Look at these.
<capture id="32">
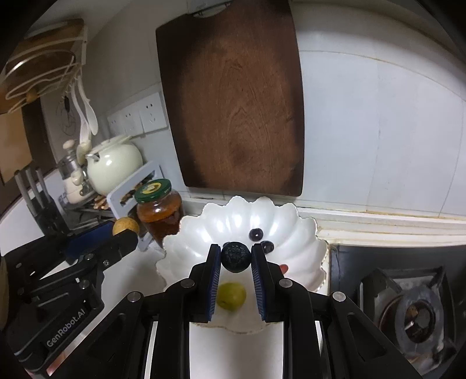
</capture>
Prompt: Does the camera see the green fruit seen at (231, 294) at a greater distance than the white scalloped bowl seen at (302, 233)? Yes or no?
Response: no

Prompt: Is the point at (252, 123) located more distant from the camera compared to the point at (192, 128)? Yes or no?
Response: no

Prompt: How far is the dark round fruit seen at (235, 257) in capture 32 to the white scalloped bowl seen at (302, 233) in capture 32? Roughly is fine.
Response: 0.24 m

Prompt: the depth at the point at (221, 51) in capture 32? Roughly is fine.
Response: 0.22 m

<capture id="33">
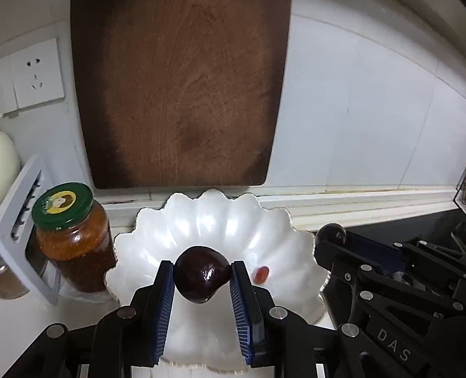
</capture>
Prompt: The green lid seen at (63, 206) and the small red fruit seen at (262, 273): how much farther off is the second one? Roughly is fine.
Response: 0.11 m

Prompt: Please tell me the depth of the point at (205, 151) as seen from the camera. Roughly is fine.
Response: 0.33 m

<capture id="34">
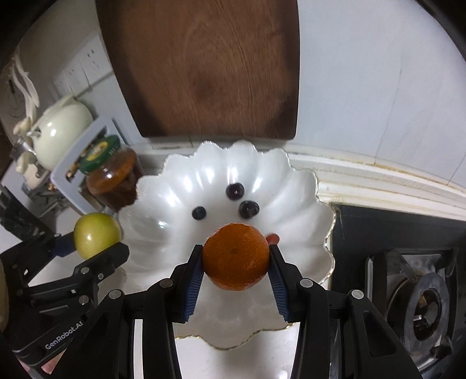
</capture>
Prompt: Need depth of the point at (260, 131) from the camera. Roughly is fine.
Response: 0.23 m

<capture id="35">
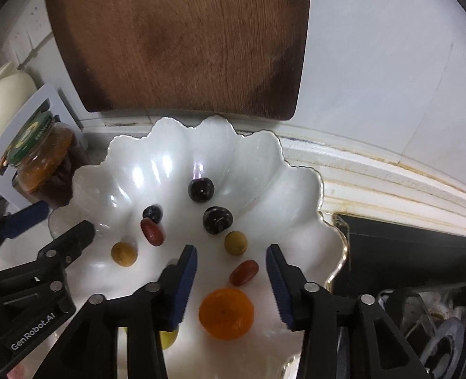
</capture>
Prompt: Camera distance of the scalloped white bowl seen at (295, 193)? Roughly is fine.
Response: 0.18 m

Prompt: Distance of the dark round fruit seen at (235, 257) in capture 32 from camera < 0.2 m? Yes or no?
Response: yes

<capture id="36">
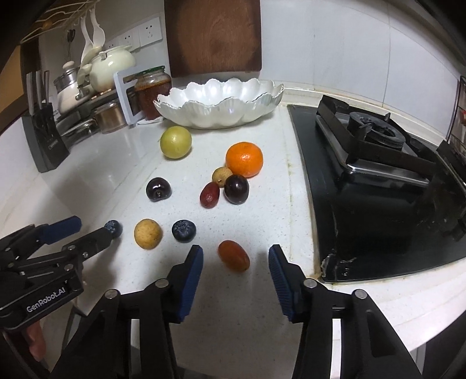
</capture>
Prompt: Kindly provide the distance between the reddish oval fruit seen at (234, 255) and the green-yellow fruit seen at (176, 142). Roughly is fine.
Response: 0.18 m

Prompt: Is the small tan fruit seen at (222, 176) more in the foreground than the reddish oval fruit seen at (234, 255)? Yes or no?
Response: no

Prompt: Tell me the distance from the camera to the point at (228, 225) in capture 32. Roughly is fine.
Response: 0.39 m

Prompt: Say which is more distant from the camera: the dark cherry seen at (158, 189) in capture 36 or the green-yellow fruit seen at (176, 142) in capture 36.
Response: the green-yellow fruit

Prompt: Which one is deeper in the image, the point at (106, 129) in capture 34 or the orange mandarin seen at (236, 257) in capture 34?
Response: the point at (106, 129) in capture 34

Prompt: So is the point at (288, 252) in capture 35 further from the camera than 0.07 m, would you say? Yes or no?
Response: yes

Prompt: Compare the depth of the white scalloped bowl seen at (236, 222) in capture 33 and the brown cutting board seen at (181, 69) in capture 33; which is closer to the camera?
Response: the brown cutting board

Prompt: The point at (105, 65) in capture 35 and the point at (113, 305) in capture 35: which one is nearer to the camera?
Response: the point at (113, 305) in capture 35

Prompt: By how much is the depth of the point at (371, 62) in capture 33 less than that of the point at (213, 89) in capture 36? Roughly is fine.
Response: 0.11 m

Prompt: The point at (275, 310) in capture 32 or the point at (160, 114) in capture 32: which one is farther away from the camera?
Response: the point at (160, 114) in capture 32

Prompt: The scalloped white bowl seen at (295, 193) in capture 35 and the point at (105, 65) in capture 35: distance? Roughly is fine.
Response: 0.23 m

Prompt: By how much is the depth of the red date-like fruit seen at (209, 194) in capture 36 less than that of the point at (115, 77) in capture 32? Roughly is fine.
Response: 0.15 m

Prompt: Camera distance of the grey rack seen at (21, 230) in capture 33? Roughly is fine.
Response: 0.20 m

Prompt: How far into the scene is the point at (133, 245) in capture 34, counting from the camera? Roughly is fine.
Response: 0.22 m

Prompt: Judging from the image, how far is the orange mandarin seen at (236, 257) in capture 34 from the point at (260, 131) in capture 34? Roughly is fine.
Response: 0.18 m

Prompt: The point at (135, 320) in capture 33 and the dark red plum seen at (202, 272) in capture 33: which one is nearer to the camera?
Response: the point at (135, 320) in capture 33

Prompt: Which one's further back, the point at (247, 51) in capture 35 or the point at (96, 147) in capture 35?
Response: the point at (96, 147) in capture 35

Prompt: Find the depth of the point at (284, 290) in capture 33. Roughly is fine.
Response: 0.32 m

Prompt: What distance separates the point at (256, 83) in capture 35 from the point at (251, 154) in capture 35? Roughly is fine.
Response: 0.08 m

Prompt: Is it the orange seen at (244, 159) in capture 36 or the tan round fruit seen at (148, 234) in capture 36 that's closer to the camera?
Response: the tan round fruit

